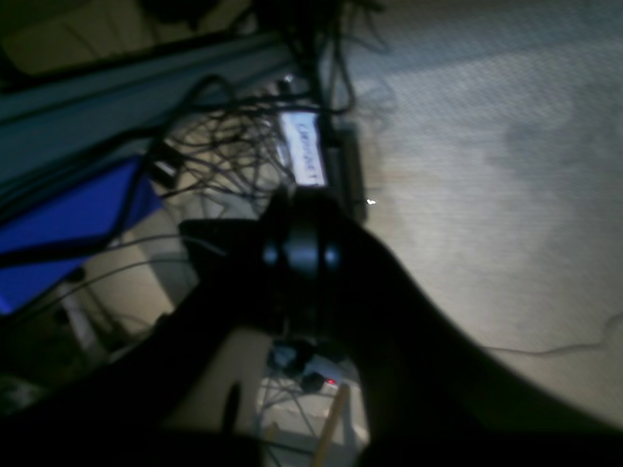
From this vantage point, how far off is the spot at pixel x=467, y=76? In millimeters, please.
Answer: I'd say 470 mm.
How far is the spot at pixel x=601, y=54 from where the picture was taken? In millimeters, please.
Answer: Roughly 411 mm from the viewpoint.
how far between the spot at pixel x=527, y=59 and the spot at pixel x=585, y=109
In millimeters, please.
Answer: About 97 mm.
